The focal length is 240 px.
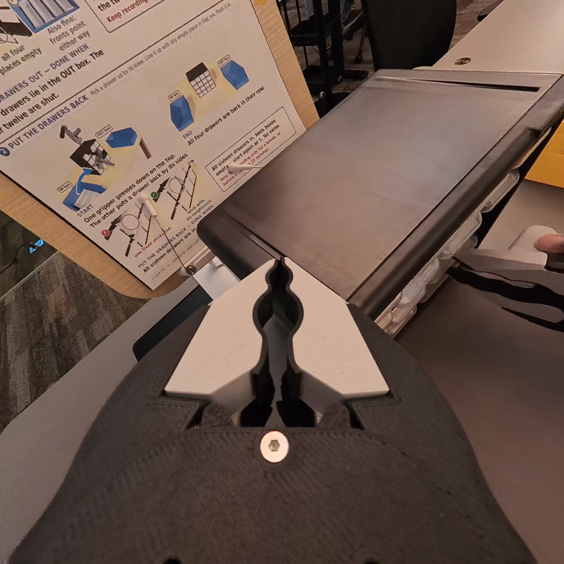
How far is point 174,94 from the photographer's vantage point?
0.24m

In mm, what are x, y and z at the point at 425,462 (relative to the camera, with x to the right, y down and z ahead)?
(31, 39, 51)

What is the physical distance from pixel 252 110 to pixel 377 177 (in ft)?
0.64

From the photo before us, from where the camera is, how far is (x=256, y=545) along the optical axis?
0.126ft

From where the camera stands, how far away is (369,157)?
183mm

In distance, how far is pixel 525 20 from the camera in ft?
2.05

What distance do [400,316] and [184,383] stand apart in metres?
0.22

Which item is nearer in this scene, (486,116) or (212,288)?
(486,116)

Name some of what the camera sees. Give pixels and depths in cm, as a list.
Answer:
- instruction poster [128,122]: 22.6 cm
- black cabinet [381,158]: 17.7 cm
- yellow bin [546,171]: 34.2 cm

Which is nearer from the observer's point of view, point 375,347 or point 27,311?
point 375,347

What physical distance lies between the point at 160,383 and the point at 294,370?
0.126 ft

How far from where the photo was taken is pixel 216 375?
0.227 ft

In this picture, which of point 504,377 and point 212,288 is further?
point 212,288

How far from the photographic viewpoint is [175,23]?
8.63 inches

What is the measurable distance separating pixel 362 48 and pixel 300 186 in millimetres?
3041

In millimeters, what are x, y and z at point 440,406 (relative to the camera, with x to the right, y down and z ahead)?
(41, 32, 61)

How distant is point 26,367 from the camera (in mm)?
1541

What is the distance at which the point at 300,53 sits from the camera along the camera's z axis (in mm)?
2455
